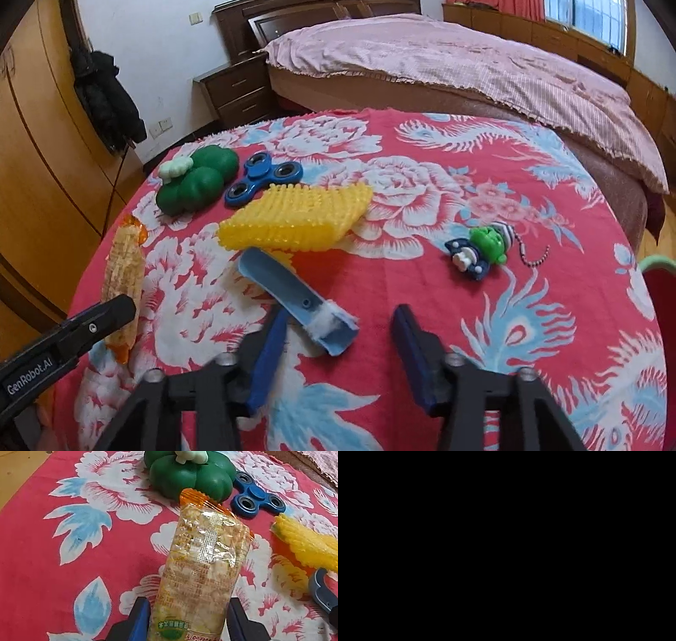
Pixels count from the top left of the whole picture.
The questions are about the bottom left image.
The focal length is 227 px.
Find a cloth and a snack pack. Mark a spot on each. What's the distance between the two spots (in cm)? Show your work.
Cloth: pixel (27, 567), depth ≈ 12.3 cm
Snack pack: pixel (199, 581), depth ≈ 11.4 cm
Gap across the image ≈ 11.3 cm
Depth gap = 12.3 - 11.4 = 0.9 cm
Distance = √(gap across the image² + depth gap²) = √(11.3² + 0.9²) = 11.3 cm
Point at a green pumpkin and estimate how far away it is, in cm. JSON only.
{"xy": [190, 473], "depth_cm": 18.9}
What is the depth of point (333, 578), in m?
0.206
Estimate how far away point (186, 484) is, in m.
0.188
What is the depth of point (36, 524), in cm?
14.3
